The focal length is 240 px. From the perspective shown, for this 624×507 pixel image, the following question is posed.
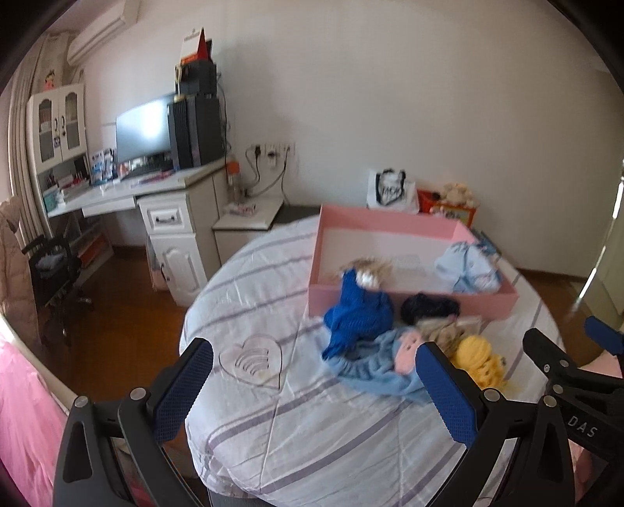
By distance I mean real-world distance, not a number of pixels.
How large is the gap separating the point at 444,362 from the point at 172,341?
4.460ft

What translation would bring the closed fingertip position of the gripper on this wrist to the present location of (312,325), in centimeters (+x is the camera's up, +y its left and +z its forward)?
(-2.2, 0.1, 13.4)

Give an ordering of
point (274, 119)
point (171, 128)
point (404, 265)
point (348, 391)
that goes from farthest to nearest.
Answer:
point (274, 119) → point (171, 128) → point (404, 265) → point (348, 391)

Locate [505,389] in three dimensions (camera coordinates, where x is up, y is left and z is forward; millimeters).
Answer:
(-120, -197, 171)

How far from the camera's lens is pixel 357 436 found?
16.5cm

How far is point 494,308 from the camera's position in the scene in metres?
0.246

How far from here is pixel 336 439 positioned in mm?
163

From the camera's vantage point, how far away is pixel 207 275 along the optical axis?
125.7cm

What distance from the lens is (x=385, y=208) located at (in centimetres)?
134.3

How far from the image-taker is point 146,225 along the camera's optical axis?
41.75 inches

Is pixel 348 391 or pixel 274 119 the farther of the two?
pixel 274 119

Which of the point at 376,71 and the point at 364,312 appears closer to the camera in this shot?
the point at 364,312

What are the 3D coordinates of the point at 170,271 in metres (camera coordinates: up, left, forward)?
(0.014, 0.845, 1.252)

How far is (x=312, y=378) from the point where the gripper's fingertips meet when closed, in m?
0.101

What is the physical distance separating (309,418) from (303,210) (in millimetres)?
1303

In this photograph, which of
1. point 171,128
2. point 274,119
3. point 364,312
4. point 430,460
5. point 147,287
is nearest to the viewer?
point 430,460

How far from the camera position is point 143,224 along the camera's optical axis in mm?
1714

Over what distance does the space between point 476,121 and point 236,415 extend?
6.060ft

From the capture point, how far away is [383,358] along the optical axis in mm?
206

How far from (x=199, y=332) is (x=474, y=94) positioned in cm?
185.1

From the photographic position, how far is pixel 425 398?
176mm

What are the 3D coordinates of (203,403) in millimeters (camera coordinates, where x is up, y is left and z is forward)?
(-116, 99, 179)

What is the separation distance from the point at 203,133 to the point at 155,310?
43.02 inches

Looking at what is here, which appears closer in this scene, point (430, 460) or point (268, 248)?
point (430, 460)

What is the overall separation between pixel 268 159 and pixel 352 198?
0.597 meters

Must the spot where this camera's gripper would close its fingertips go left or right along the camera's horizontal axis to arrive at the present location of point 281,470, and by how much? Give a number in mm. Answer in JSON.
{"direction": "left", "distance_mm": 24}

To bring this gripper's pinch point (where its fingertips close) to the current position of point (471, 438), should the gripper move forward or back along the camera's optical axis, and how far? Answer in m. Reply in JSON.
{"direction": "back", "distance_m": 0.080}
